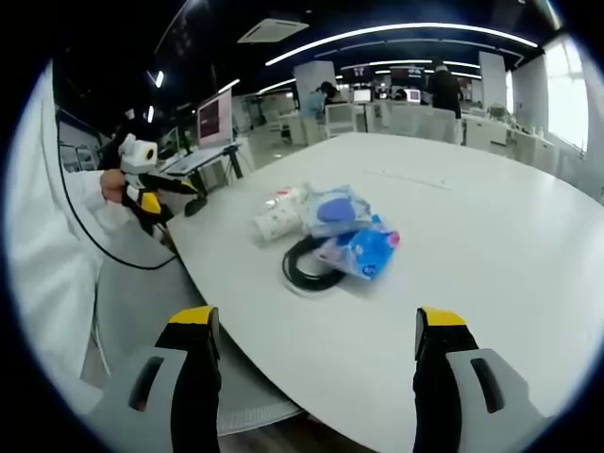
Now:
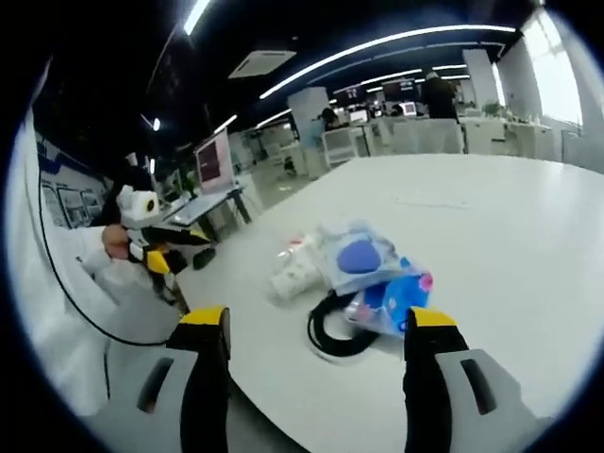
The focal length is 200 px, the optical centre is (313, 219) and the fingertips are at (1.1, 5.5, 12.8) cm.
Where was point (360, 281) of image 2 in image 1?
[334, 227]
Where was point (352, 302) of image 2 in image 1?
[325, 244]
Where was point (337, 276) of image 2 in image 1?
[315, 223]
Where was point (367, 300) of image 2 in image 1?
[338, 244]
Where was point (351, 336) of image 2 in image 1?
[321, 274]
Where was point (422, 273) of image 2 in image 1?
[391, 231]
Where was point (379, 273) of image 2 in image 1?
[351, 222]
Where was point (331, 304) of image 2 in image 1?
[306, 246]
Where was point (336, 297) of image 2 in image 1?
[311, 240]
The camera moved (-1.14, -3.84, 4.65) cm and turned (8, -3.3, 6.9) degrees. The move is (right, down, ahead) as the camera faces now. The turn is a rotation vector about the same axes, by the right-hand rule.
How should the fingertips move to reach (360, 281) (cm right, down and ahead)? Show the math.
Match in image 1: (334, 227)
Lens distortion: too large to triangulate
Depth ≈ 26.9 cm
Right of the camera ≈ 6.7 cm
Down from the camera ≈ 8.8 cm
Offset = (right, down, depth) - fingertips = (6.7, 8.8, 26.9) - (1.1, 5.5, 12.8) = (5.6, 3.3, 14.1) cm
Would the fingertips close on that exact spot? no
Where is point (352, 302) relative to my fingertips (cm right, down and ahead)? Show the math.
Match in image 1: (325, 244)
Lens distortion: too large to triangulate
Depth ≈ 27.1 cm
Right of the camera ≈ 5.7 cm
Down from the camera ≈ 12.1 cm
Offset = (right, down, depth) - fingertips = (5.7, 12.1, 27.1) - (1.1, 5.5, 12.8) = (4.6, 6.6, 14.3) cm
Would the fingertips close on that exact spot? no
